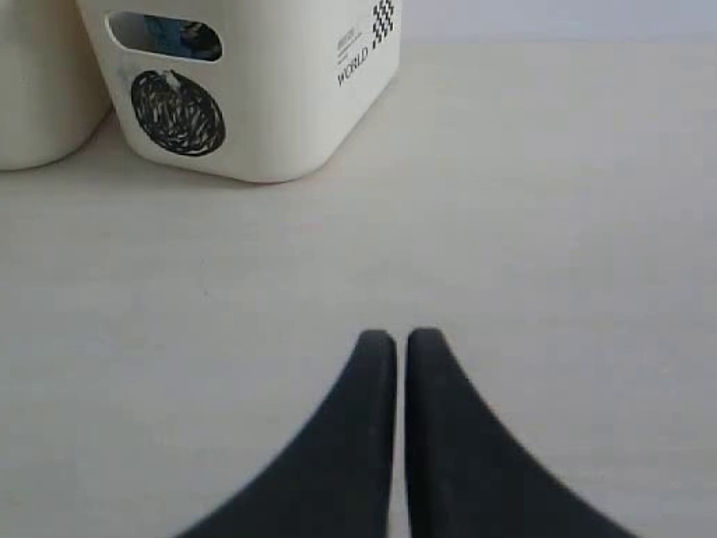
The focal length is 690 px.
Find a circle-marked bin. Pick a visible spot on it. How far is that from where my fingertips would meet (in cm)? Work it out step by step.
Where the fingertips would meet: at (407, 375), depth ≈ 12.0 cm
Circle-marked bin: at (264, 113), depth ≈ 42.9 cm
Forward = object depth − fingertip depth = 42.9 − 12.0 = 30.9 cm
Right of the fingertips ≈ -9.0 cm
Down from the fingertips ≈ -8.1 cm
Total distance = √(forward² + right² + down²) = √(30.9² + (-9.0)² + (-8.1)²) = 33.2 cm
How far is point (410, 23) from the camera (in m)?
0.659
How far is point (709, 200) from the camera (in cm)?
45.3
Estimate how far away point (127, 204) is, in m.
0.452
